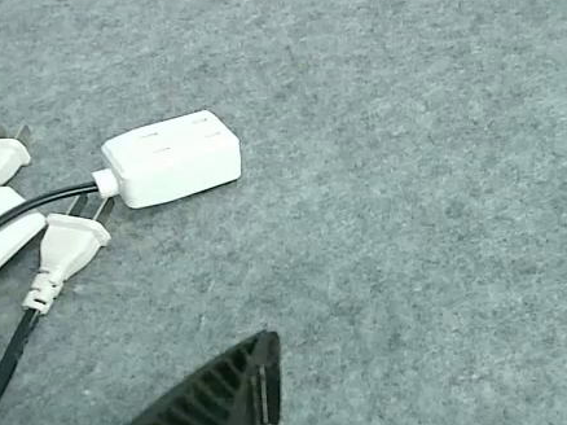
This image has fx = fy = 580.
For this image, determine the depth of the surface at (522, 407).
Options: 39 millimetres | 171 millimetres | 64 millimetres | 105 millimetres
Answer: 171 millimetres
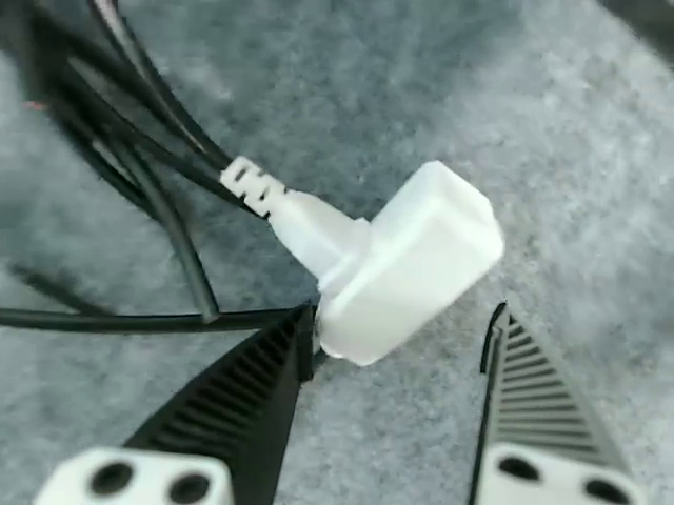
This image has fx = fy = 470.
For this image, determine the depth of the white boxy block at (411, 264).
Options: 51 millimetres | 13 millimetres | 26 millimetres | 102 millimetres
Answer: 102 millimetres
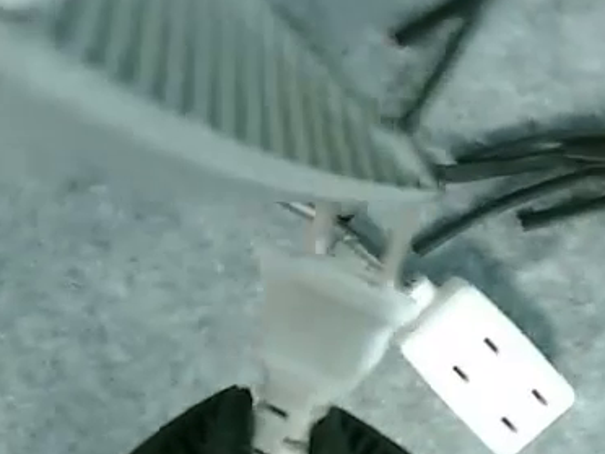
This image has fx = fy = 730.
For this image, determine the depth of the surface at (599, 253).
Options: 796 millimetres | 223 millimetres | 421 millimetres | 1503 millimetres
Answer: 223 millimetres
